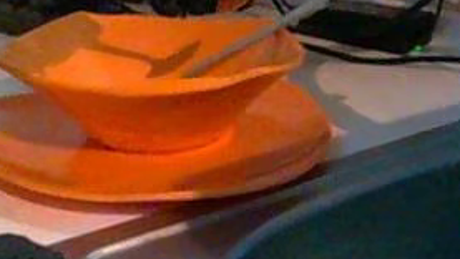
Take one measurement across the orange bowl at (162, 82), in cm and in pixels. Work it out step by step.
True span ≈ 13.6 cm
Opposite edges: (23, 81), (269, 84)
Span in pixels = √((269 − 23)² + (84 − 81)²) = 246 px
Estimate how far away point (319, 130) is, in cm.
42.9
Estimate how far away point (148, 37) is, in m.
0.493
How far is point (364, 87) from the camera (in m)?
0.546
